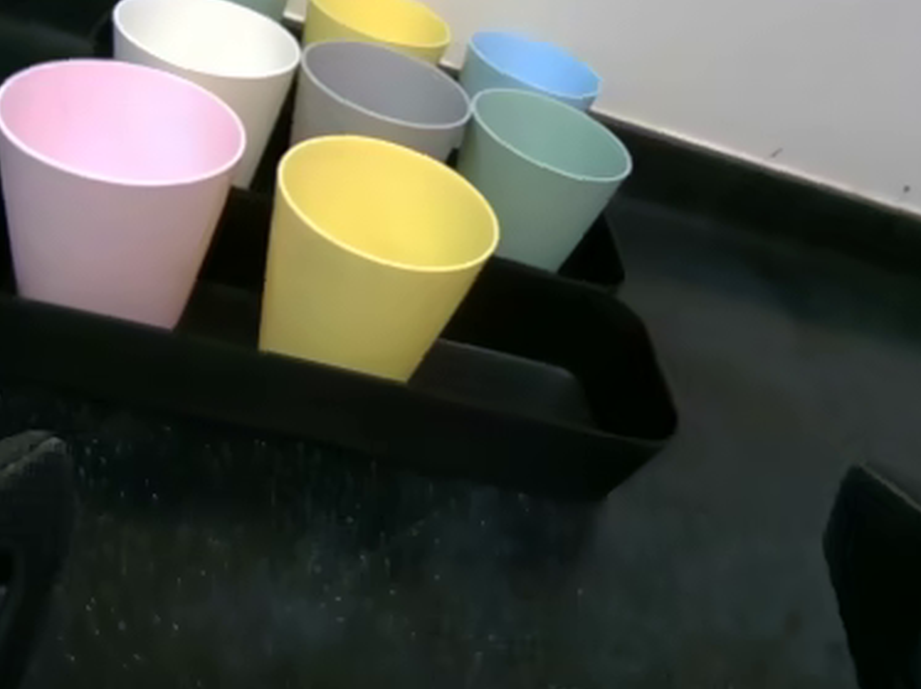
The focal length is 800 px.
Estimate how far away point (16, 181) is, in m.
0.249
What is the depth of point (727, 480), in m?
0.378
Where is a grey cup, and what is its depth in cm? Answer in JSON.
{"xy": [344, 109], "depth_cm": 34.5}
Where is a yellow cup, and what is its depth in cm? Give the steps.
Position in the image: (383, 221)
Endpoints: (350, 369), (400, 147)
Apparent size = sqrt((400 - 350)^2 + (369 - 147)^2) = 228 px
Actual size: about 9.0 cm
Distance = focal length * actual size / apparent size = 800 * 9.0 / 228 = 31.6 cm
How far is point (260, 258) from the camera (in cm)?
35.8
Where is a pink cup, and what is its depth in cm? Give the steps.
Position in the image: (119, 141)
Endpoints: (79, 306), (131, 65)
Apparent size = sqrt((131 - 79)^2 + (306 - 65)^2) = 247 px
Actual size: about 9.1 cm
Distance = focal length * actual size / apparent size = 800 * 9.1 / 247 = 29.5 cm
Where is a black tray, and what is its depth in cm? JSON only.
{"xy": [532, 435], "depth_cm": 30.2}
